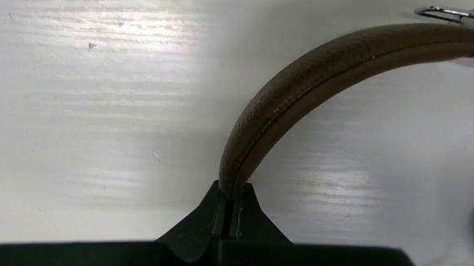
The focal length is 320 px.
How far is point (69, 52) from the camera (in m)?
0.127
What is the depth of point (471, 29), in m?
0.106
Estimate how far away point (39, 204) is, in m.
0.149
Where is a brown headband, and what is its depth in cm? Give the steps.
Location: (312, 75)
Edge pixels: (222, 154), (442, 24)
Apparent span = √((442 - 222)² + (154 - 24)²) = 256 px
Physical span ≈ 8.7 cm
Distance from the camera = focal length · physical span / apparent span = 320 · 8.7 / 256 = 10.9 cm
